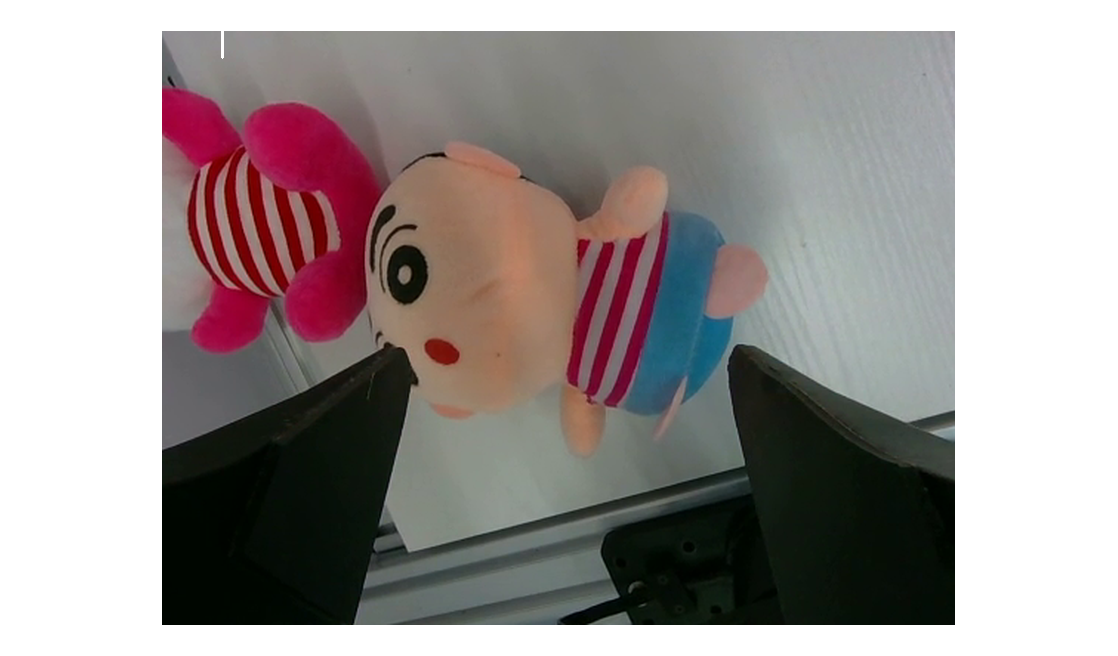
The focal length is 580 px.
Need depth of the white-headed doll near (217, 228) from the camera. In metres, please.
0.277 meters.

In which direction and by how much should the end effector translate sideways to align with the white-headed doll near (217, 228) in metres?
0.169 meters left.

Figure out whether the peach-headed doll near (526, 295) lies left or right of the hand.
Left.

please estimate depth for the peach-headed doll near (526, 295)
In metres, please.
0.220 meters.

